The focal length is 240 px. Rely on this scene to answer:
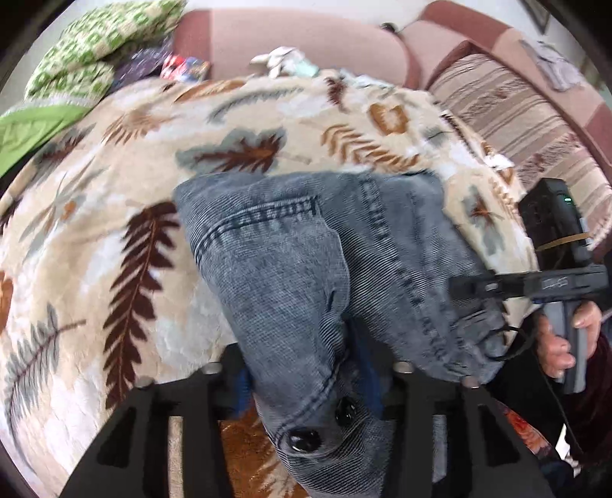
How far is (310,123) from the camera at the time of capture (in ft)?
1.015

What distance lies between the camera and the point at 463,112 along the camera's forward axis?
499mm

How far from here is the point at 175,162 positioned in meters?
0.221

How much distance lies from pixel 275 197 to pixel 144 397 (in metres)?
0.107

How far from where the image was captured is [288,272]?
0.100 metres

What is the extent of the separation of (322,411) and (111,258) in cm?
19.6

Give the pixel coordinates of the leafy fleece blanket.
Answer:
[96,248]

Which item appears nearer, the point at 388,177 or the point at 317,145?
the point at 388,177

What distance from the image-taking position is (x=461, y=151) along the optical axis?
400mm

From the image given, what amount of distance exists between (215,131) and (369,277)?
27.9 cm

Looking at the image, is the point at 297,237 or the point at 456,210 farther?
the point at 456,210

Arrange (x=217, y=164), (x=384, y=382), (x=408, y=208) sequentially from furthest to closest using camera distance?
1. (x=217, y=164)
2. (x=408, y=208)
3. (x=384, y=382)

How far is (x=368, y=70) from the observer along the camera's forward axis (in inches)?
20.27

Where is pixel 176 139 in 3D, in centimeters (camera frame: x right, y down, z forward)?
(-16.9, -16.2, 24.3)

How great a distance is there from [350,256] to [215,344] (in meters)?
0.104

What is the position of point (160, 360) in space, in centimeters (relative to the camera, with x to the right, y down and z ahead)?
(-9.7, 6.5, 12.6)

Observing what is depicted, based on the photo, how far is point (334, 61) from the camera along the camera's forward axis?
46.9 centimetres

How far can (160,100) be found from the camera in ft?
0.978
